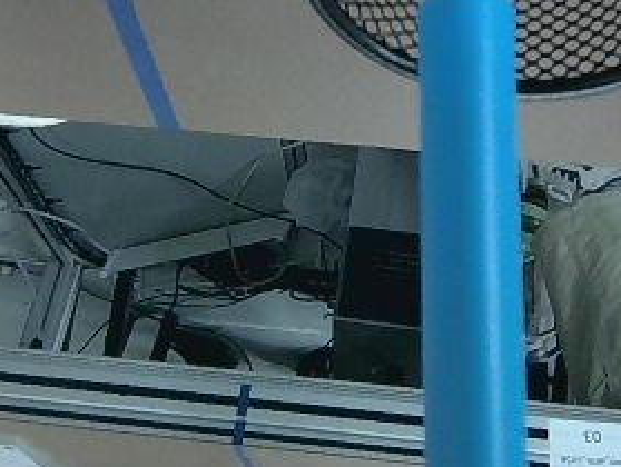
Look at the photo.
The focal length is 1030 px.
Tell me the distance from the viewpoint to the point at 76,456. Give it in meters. That's 1.139 m.
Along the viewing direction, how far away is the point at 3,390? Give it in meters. About 1.053 m.
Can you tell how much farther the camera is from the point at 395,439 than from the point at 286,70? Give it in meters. Looks like 0.591 m.
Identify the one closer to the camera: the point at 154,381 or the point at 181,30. The point at 181,30, I think.
